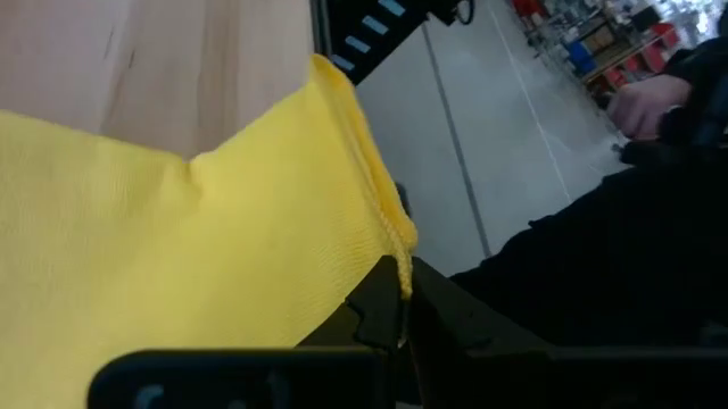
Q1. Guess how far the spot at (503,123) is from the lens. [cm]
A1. 287.0 centimetres.

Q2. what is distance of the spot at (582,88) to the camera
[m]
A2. The depth is 5.154 metres.

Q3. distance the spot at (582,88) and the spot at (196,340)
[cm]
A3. My estimate is 614.0 centimetres.

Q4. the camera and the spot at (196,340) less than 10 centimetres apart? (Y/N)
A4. N

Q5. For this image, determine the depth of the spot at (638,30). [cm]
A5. Roughly 400.2 centimetres from the viewpoint.

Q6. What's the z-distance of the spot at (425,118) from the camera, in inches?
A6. It's about 83.5 inches away.

